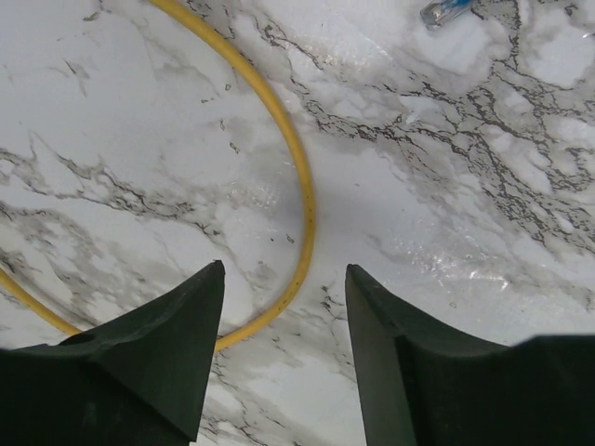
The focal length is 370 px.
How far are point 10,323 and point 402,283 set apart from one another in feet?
0.882

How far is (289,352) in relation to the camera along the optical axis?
0.215 metres

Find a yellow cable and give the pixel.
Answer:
(310,205)

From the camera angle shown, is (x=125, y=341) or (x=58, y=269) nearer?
(x=125, y=341)

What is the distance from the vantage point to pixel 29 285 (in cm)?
23.9

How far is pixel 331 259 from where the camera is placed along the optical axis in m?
0.190

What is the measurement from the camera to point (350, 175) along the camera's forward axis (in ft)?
0.569

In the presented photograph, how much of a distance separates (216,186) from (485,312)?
0.499ft

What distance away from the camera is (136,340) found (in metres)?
0.072

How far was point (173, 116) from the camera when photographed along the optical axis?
181 millimetres

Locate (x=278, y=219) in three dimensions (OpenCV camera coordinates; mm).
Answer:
(-11, -4, 188)

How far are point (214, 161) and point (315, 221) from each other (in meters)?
0.060

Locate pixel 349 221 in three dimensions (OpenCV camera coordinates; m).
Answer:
(0.024, -0.003, 0.181)

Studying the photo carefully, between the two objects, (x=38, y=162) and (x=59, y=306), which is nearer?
(x=38, y=162)

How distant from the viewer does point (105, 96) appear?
0.185 meters

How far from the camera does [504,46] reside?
14.5 cm

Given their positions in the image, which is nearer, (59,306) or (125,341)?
(125,341)

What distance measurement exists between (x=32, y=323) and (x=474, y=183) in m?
0.293
